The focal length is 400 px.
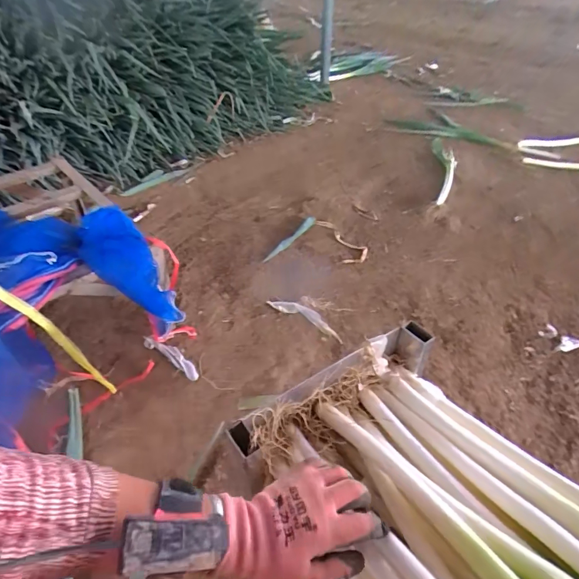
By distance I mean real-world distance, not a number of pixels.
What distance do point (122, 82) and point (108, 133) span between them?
0.18 metres

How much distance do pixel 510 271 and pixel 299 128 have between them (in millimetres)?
1211

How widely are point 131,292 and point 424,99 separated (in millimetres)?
1953

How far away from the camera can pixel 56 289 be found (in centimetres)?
71.1

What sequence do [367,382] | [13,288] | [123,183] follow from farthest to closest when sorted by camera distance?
[123,183] > [13,288] > [367,382]

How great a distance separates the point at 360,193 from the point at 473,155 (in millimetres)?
499

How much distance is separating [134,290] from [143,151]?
0.99 metres

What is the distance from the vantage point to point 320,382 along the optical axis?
47.9 centimetres

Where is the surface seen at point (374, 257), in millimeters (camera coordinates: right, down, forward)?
(256, -97, 1205)

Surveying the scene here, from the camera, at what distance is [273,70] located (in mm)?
1635

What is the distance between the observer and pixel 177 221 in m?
1.33

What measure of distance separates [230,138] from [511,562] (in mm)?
1680

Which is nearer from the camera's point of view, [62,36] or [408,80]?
[62,36]

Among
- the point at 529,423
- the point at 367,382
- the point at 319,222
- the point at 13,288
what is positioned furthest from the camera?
the point at 319,222

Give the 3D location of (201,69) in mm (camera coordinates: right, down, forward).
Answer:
(-331, -822, 1493)

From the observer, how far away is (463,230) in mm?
1289

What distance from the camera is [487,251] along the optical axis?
1219mm

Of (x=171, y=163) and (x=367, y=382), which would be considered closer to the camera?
(x=367, y=382)

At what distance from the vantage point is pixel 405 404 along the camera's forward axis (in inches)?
20.10

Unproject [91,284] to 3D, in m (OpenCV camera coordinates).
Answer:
(-0.371, -0.009, 0.746)

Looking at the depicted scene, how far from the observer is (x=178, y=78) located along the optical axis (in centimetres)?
149.7

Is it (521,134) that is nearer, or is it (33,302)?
(33,302)

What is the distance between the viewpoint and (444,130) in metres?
1.69
